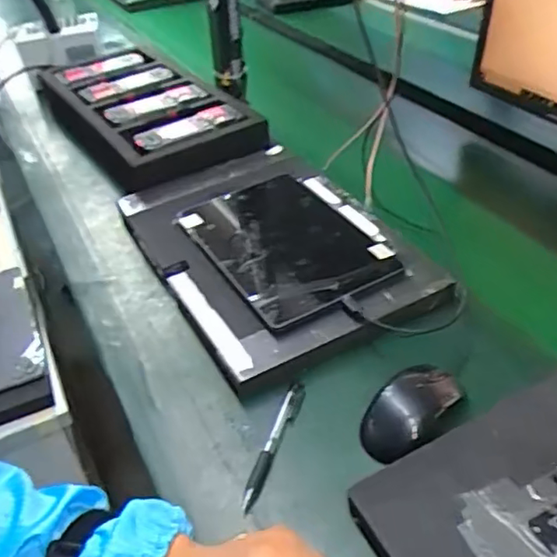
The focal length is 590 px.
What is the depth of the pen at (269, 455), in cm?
50.8
